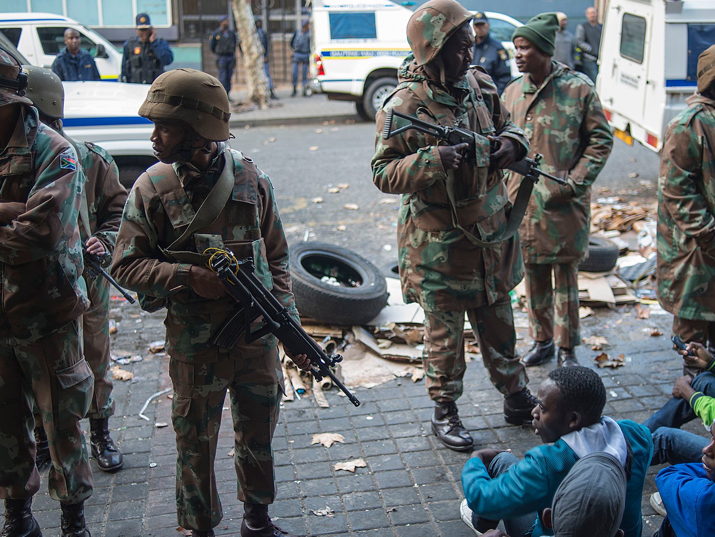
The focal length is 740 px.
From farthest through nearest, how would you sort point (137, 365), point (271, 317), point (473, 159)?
point (137, 365), point (473, 159), point (271, 317)

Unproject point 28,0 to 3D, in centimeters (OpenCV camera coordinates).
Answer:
(-745, -608, 1718)

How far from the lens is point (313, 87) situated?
1837 centimetres

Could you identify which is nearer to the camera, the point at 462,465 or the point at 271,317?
the point at 271,317

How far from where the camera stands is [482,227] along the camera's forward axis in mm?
4150

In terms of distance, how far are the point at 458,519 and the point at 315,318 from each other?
2306 millimetres

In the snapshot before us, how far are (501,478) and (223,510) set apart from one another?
1664 millimetres

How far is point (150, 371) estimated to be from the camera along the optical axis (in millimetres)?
5393

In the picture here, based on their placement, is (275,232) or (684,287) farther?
(684,287)

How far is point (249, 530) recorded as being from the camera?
3404mm

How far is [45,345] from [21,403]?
31 centimetres

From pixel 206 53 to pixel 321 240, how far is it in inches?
567

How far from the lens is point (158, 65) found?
1246 centimetres

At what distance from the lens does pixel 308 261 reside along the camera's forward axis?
625 cm

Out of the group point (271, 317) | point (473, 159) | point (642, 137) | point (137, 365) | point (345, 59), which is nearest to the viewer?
point (271, 317)

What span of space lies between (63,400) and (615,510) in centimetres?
245

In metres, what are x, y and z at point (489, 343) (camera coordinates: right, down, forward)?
(0.79, 0.45, 4.36)

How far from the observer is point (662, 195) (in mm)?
4643

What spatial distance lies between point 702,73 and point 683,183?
686 mm

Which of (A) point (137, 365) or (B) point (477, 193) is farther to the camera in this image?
(A) point (137, 365)

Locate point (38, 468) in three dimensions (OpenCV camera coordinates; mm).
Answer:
(-1741, 1093, 4140)

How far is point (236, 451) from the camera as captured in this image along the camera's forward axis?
3370mm

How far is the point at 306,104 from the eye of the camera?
1772 cm
